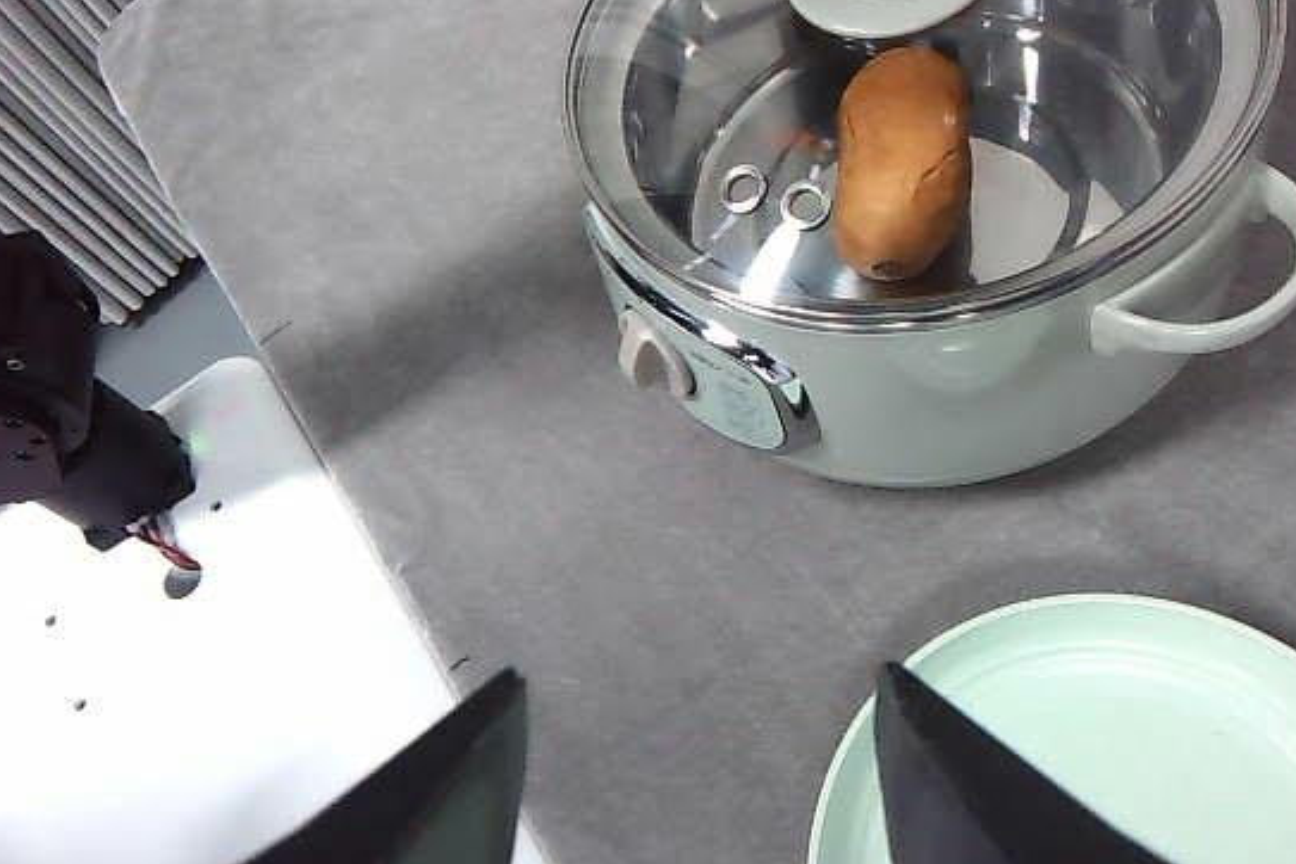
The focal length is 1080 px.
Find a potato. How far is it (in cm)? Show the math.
Location: (905, 108)
Endpoints: (838, 164), (970, 164)
Size in pixels = 970 - 838 = 132 px
Physical size ≈ 4.8 cm
Distance = focal length × physical size / size in pixels = 1080 × 4.8 / 132 = 39.3 cm
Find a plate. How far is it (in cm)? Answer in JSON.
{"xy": [1204, 736], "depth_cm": 37.3}
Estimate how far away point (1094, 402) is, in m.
0.375
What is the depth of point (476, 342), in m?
0.534
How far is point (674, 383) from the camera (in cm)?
39.6
